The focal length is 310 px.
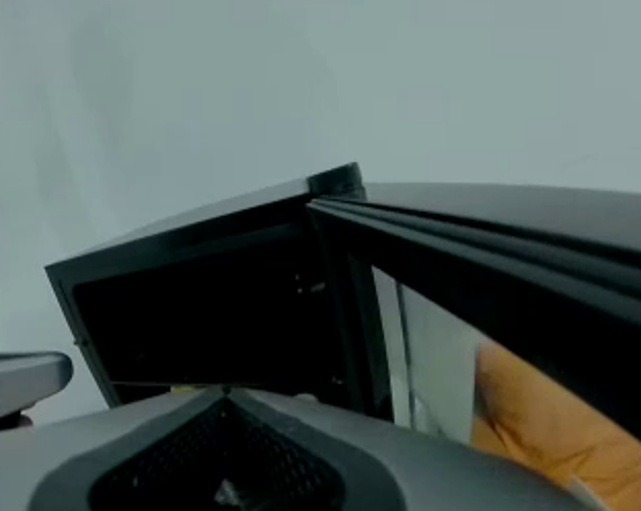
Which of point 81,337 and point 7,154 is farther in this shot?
point 7,154

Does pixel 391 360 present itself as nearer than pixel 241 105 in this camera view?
Yes

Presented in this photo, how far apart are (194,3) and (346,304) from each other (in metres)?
0.640

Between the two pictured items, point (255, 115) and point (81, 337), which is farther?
point (255, 115)

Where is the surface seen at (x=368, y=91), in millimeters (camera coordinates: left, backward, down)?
(-96, -527, -289)

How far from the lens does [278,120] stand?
21.54 inches

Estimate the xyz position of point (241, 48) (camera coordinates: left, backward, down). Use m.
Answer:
(0.130, -0.504, -0.392)

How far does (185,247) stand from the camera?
26.6cm

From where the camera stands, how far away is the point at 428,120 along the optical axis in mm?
538

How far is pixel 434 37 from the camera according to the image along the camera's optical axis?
491 millimetres

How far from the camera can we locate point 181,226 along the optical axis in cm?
26.1

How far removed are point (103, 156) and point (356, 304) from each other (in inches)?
26.29

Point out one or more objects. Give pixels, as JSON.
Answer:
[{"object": "fridge", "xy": [214, 302]}]

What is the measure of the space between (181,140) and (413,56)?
1.534 feet

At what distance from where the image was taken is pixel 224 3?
18.67 inches

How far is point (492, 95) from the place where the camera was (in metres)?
0.517

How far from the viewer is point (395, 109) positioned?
0.536m

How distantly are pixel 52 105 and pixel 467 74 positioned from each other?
0.897 meters
